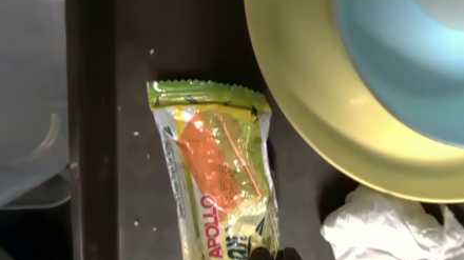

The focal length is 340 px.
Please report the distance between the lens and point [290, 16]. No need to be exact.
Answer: 15 cm
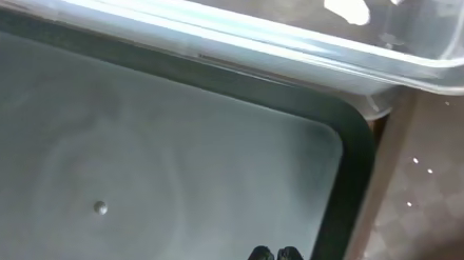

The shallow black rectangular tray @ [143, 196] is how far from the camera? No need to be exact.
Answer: 20 cm
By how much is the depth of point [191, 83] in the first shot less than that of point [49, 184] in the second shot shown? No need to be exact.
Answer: 6 cm
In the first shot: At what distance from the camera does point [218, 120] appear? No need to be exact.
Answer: 15 cm
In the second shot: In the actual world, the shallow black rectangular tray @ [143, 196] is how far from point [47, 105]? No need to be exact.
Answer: 8 cm
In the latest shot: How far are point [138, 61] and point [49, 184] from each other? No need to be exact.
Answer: 9 cm
